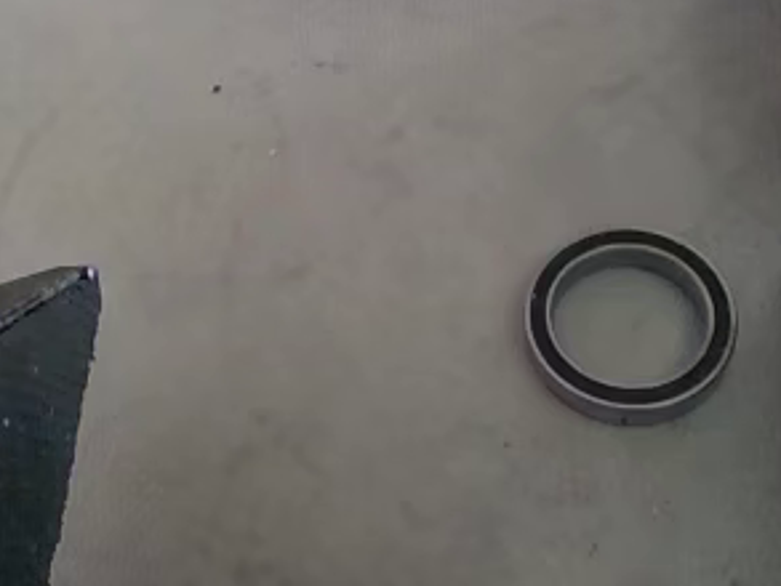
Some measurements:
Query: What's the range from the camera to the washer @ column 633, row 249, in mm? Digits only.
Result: 108
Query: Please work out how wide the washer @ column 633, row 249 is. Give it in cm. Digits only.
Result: 2.0
